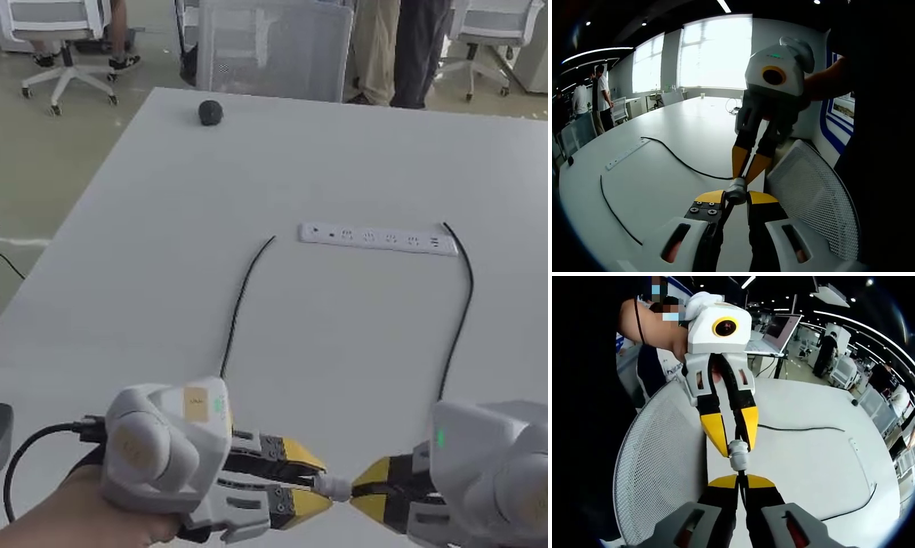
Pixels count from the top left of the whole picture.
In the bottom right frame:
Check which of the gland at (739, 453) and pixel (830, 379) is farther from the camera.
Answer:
Pixel (830, 379)
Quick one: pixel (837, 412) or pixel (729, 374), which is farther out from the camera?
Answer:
Pixel (837, 412)
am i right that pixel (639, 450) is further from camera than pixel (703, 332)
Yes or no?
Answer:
Yes
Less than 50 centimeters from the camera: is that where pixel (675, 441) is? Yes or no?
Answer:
Yes
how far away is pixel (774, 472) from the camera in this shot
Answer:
Approximately 27.0 centimeters
